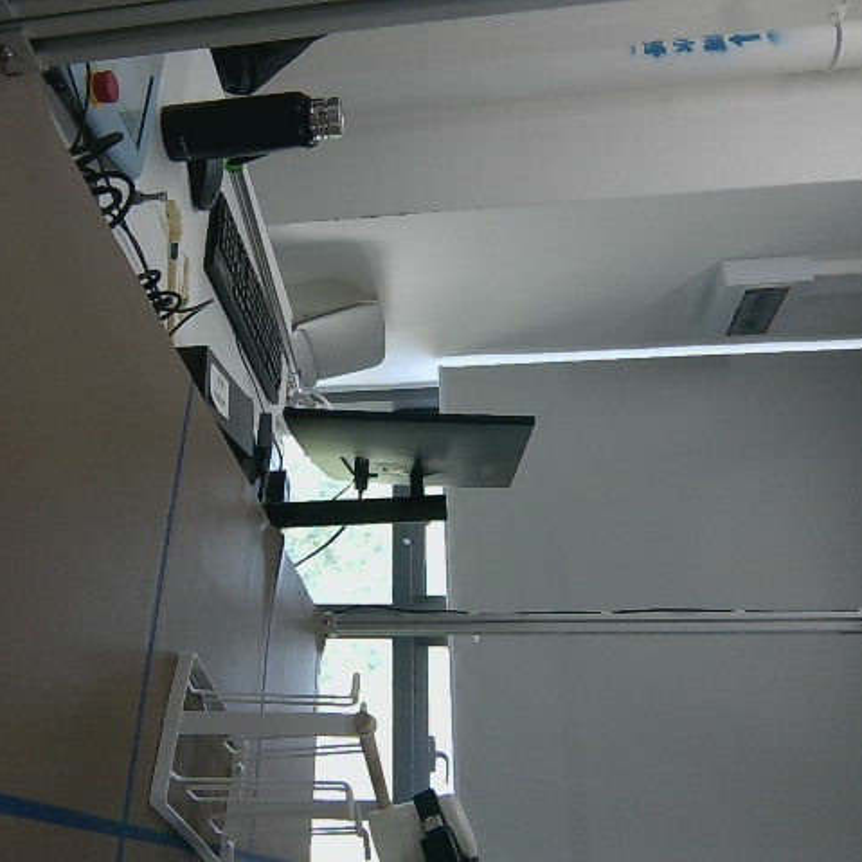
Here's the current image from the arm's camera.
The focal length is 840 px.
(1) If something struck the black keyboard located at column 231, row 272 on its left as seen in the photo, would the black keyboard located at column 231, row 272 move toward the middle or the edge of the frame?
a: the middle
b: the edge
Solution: a
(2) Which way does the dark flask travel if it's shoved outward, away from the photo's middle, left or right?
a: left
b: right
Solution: a
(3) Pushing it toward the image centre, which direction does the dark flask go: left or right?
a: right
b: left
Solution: a
